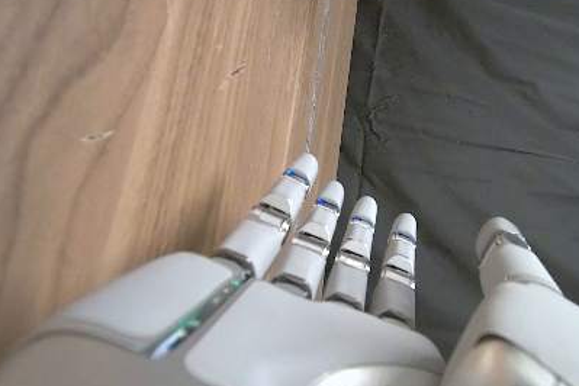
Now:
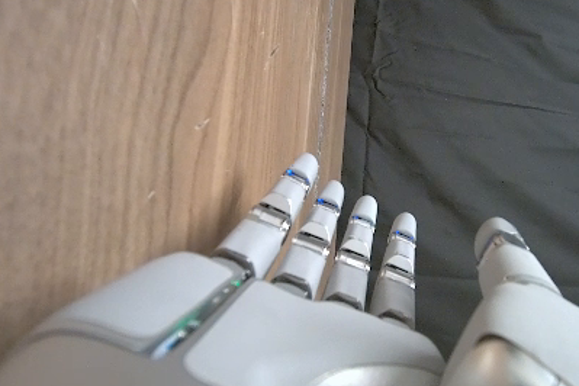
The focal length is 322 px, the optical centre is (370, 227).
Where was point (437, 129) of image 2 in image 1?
[433, 172]
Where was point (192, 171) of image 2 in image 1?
[70, 198]
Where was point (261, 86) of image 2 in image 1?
[215, 106]
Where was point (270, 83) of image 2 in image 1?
[230, 105]
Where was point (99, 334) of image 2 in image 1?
on the gripper
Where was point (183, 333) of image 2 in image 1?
on the gripper
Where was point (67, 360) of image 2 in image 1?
on the gripper
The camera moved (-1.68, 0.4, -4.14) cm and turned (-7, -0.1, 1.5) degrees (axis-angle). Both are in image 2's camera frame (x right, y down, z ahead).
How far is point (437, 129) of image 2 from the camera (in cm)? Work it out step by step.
Match in image 1: (433, 172)
Lens distortion: small, but non-square pixels can throw off triangulation
Depth ≈ 72.5 cm
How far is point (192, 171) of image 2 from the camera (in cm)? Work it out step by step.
Match in image 1: (70, 198)
Lens distortion: small
Corrected for the turn = (70, 198) rotated by (7, 0.1, -1.5) degrees = (65, 166)
Parallax in x = 65 - 192 = -127 px
Pixels from centre = 65 - 370 = -305 px
Depth = (focal length × move right - pixels from centre × move ahead) / parallax = (322 × (-1.68) - (-305) × (-4.14)) / (-127) = (-540.96 - 1262.7) / (-127) = -1803.66 / (-127) = 14.2 cm
